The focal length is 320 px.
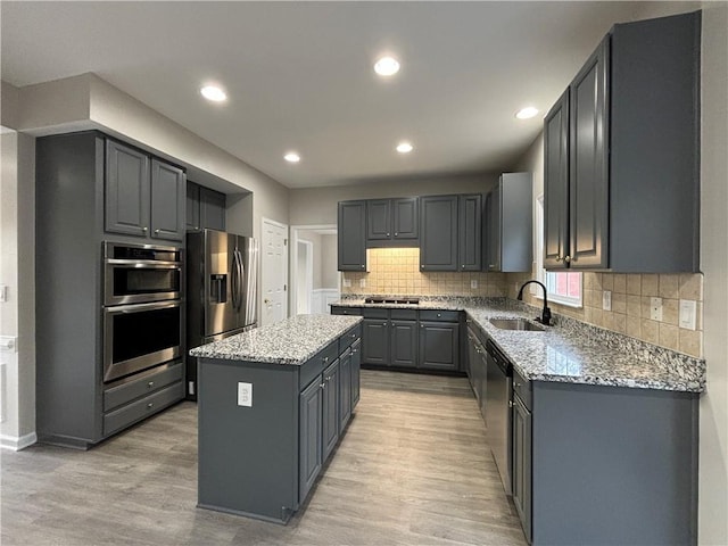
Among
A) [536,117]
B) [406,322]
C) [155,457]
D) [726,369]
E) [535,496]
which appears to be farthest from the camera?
[406,322]

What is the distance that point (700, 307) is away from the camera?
4.45 ft

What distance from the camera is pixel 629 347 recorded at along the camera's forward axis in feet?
5.85

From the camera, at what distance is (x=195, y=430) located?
2768 millimetres

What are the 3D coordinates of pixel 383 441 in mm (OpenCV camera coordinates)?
(158, 1342, 2572)

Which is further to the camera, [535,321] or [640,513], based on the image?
[535,321]

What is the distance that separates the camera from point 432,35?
73.8 inches

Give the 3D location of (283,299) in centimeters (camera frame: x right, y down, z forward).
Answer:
(-131, 44, 528)

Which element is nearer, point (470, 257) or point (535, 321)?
point (535, 321)

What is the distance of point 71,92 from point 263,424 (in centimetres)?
267

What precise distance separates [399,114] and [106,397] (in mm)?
3305

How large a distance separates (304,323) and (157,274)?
147cm

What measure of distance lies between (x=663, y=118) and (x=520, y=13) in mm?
909

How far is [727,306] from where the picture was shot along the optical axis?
1.23 m

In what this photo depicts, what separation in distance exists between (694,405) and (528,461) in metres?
0.71

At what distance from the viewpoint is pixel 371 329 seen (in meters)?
4.46

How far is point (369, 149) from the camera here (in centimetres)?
366

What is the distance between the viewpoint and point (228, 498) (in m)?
1.81

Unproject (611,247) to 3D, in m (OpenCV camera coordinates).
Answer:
(1.09, -0.11, 1.43)

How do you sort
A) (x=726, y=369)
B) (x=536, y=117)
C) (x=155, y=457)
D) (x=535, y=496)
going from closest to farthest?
(x=726, y=369), (x=535, y=496), (x=155, y=457), (x=536, y=117)

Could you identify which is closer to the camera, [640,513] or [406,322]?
[640,513]

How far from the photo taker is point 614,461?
141cm

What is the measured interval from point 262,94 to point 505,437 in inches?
115
